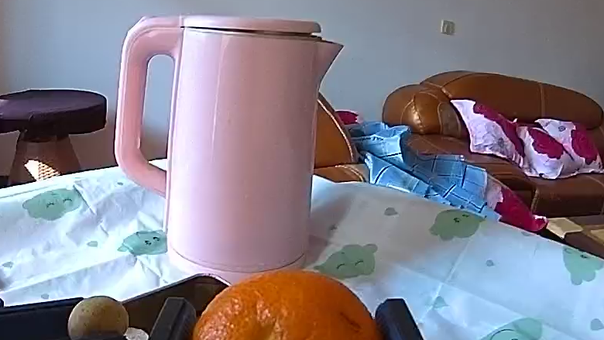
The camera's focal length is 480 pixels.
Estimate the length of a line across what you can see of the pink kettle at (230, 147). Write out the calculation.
Real span: about 18.8 cm
Edge pixels: (115, 138), (314, 155)
Apparent span = sqrt((314 - 115)^2 + (155 - 138)^2) = 200 px
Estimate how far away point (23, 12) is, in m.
2.048
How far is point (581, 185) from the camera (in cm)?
230.8
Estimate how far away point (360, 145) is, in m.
1.463
